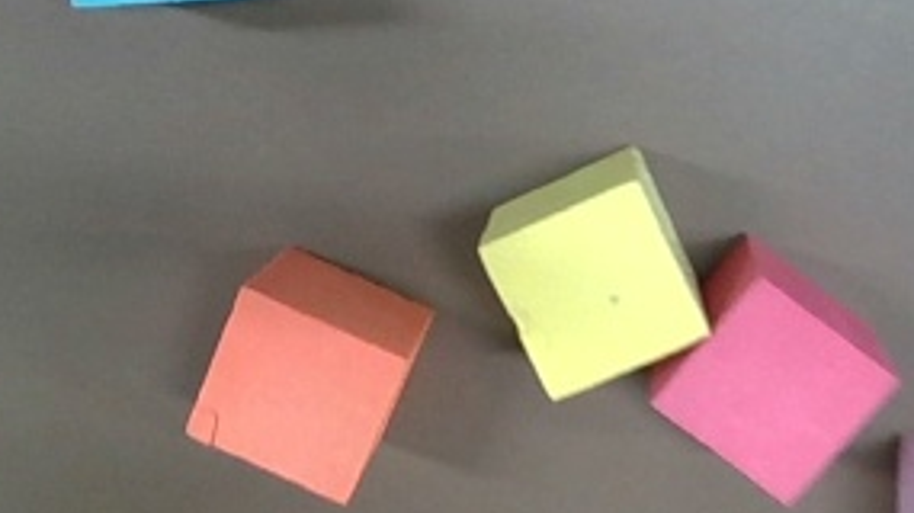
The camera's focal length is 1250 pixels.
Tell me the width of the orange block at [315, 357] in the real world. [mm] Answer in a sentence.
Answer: Side to side, the width of the orange block at [315, 357] is about 64 mm.
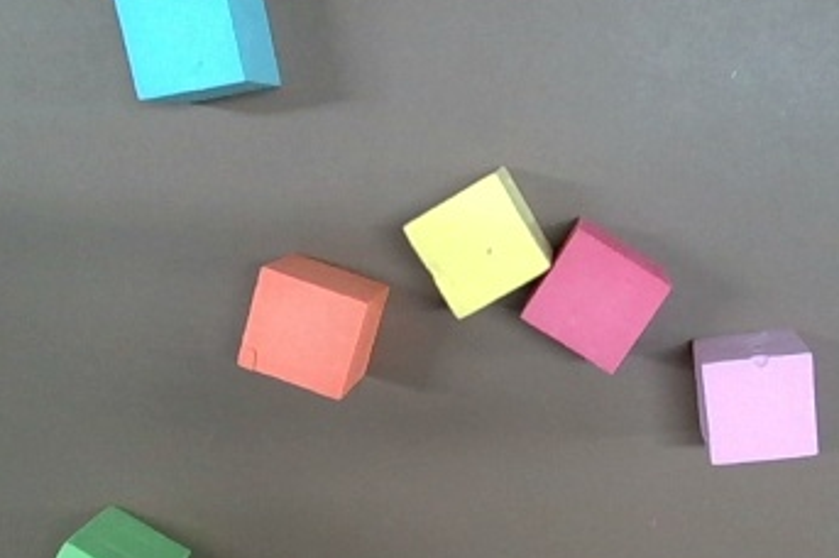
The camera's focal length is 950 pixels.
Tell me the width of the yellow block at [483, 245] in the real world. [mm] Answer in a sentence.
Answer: Side to side, the width of the yellow block at [483, 245] is about 62 mm.
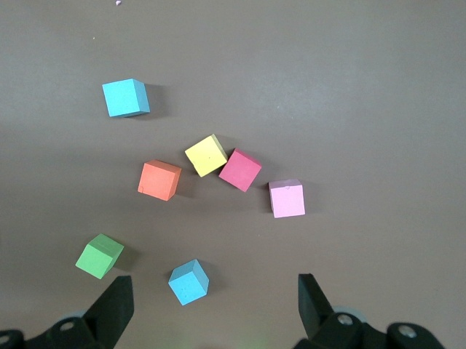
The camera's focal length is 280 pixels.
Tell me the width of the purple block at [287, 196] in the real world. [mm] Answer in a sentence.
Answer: Side to side, the width of the purple block at [287, 196] is about 60 mm.
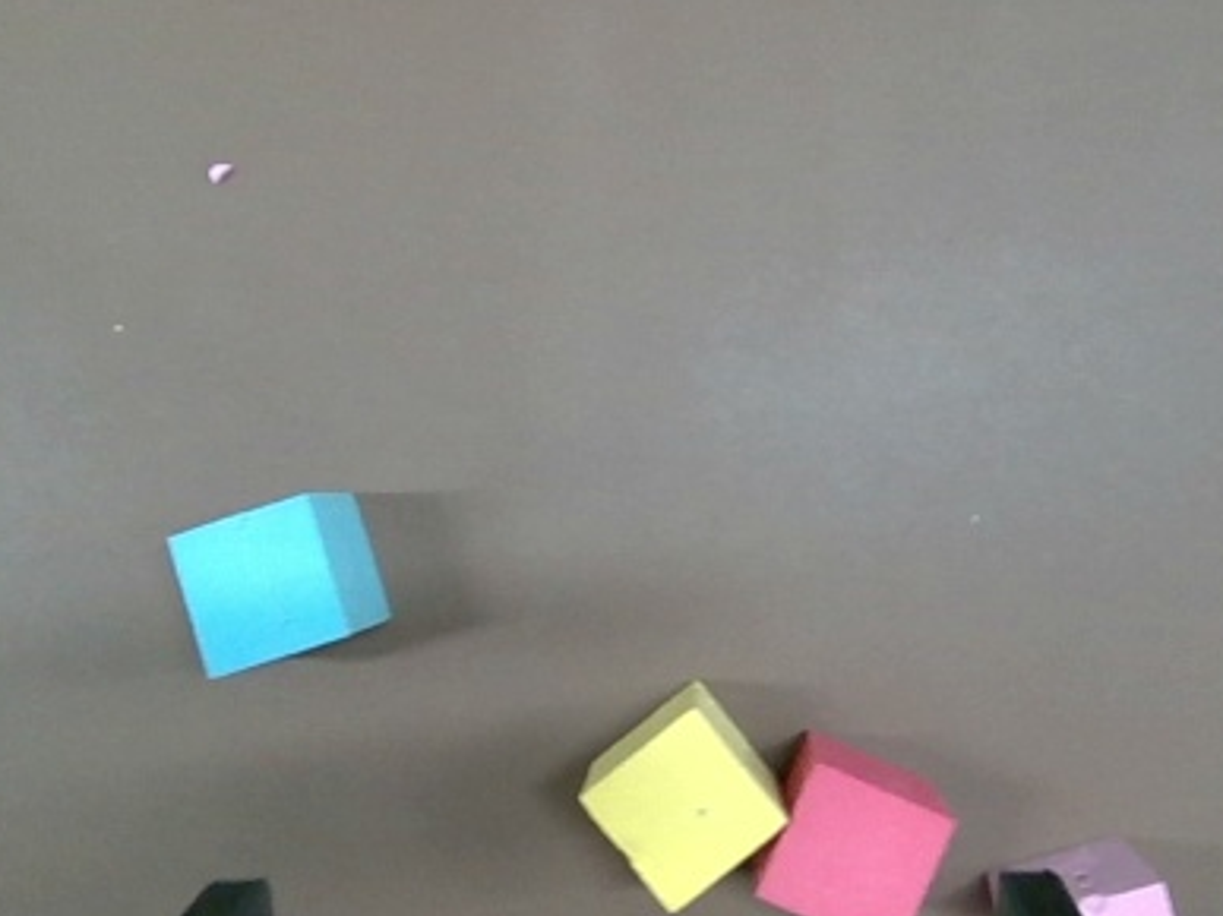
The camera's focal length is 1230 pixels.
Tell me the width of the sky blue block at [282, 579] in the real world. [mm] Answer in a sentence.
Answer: Side to side, the width of the sky blue block at [282, 579] is about 78 mm.
